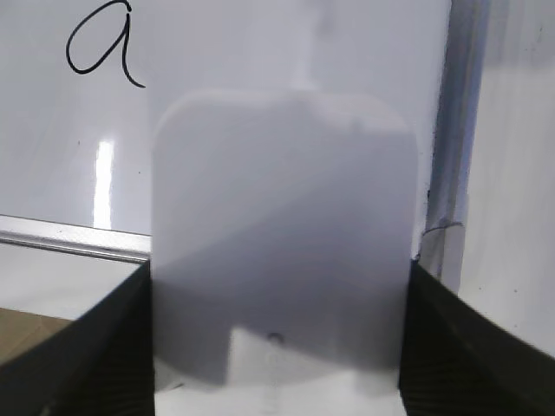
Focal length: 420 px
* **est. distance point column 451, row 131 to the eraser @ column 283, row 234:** 6.2 inches
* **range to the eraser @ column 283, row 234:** 3.9 inches
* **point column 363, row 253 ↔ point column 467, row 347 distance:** 1.2 inches
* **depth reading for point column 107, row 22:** 9.9 inches
